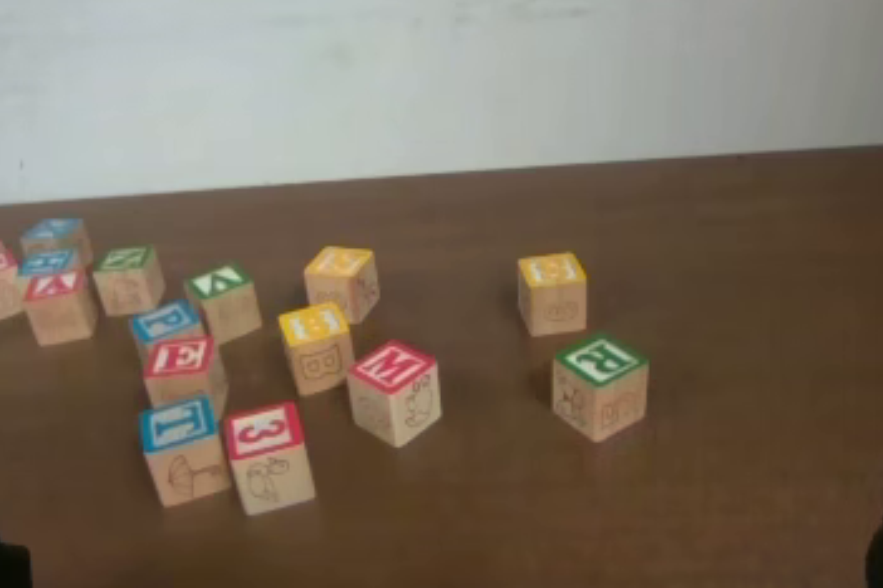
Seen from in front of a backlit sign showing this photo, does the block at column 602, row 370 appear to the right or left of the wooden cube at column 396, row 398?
Right

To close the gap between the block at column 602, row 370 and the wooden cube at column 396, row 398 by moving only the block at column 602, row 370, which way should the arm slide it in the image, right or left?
Left

